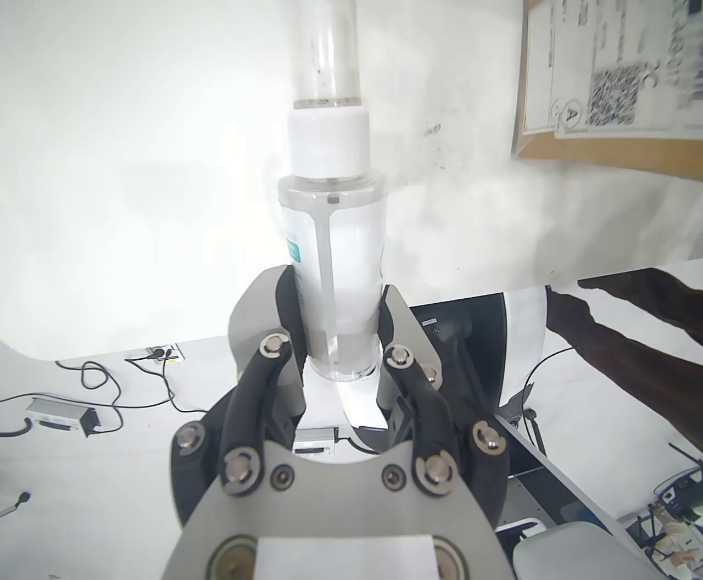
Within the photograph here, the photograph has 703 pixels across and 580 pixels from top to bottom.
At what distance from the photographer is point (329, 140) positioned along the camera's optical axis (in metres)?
0.07

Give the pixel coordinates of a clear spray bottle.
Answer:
(332, 242)

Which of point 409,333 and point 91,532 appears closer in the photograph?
point 409,333

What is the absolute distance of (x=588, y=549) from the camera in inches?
12.13

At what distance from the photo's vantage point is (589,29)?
0.12m

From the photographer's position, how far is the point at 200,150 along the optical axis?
0.587ft

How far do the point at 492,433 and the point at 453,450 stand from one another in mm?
15

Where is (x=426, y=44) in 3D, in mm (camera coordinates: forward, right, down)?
(161, 55, -161)

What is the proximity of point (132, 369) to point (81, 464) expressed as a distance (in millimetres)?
804

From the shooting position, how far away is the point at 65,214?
0.613ft

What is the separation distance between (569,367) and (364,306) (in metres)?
1.69

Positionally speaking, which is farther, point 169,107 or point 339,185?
point 169,107

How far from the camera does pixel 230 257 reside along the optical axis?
0.715 ft

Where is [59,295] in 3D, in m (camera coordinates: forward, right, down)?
(0.216, -0.252, 0.003)

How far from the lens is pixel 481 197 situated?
213 mm

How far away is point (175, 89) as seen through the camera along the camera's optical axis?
6.30 inches

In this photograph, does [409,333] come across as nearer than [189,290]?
Yes

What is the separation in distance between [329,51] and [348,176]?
31mm
